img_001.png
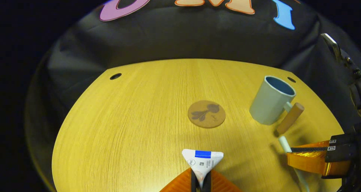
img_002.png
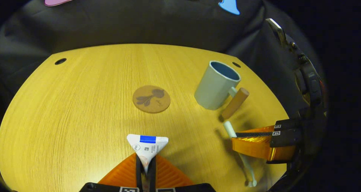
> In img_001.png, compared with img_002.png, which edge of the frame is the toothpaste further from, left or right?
Left
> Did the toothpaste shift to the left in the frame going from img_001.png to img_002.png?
Yes
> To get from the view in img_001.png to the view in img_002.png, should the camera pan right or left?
Right
